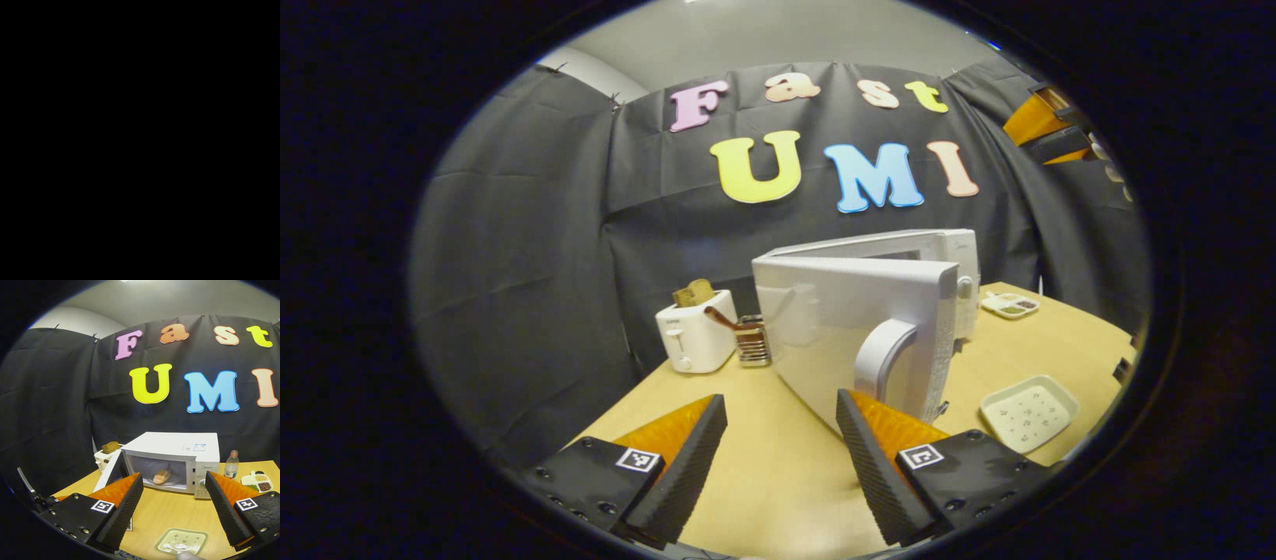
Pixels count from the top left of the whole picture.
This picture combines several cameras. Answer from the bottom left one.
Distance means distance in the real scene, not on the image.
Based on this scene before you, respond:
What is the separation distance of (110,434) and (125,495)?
3.185 feet

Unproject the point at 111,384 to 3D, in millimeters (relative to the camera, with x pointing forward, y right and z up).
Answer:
(980, -245, 326)

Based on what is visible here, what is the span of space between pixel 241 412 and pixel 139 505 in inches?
30.76

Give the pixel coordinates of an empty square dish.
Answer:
(181, 542)

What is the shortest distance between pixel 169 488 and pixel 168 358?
0.881 m

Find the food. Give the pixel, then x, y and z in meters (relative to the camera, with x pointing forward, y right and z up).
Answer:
(160, 476), at (0.498, 0.079, -0.283)

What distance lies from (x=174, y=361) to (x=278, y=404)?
2.552 feet

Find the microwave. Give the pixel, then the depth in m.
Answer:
(176, 456), 0.390 m

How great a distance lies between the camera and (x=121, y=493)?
9.9cm

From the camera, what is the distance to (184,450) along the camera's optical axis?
41.7 centimetres

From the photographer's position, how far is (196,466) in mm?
336

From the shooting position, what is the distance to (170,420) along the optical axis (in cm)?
81.3

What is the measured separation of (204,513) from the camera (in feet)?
0.933

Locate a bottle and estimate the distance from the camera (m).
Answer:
(231,466), 0.366 m

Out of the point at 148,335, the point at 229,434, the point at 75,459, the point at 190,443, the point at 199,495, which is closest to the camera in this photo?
the point at 199,495

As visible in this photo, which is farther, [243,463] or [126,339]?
[126,339]

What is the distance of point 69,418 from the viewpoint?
1.057m

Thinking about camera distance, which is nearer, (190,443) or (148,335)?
(190,443)

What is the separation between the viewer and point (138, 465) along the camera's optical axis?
0.523 metres

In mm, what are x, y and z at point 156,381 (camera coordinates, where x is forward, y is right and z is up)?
(824, 104, 301)

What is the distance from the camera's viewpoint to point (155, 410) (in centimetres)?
85.8
